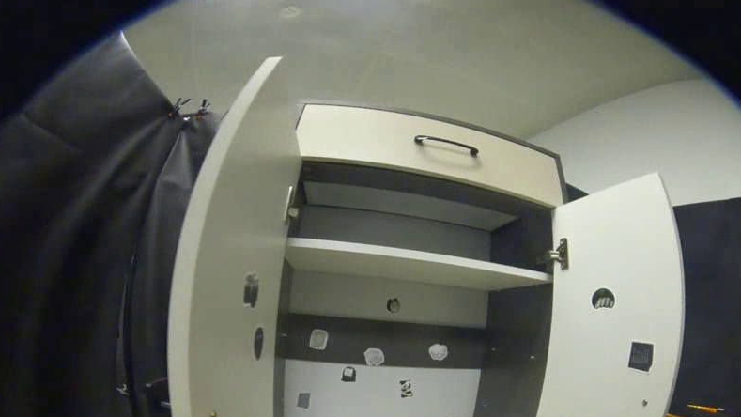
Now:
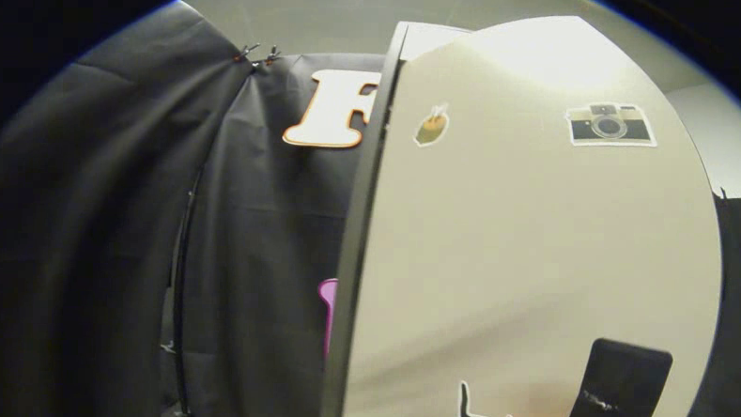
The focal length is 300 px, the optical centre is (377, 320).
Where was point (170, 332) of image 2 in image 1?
[123, 377]
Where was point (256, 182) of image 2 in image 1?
hidden
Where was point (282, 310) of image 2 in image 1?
hidden
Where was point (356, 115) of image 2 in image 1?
hidden
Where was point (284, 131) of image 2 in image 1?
hidden
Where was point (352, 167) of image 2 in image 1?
hidden
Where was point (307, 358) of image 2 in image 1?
hidden
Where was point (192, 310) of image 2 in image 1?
[140, 358]
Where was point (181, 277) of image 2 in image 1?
[128, 329]
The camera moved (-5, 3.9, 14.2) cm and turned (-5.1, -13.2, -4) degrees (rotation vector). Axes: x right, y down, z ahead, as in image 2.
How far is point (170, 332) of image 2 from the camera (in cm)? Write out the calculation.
Match in image 1: (123, 377)
Lens distortion: too large to triangulate
Estimated depth ≈ 58.4 cm
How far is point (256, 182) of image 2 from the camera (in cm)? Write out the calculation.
Match in image 1: hidden, so can't triangulate
Estimated depth ≈ 58.1 cm
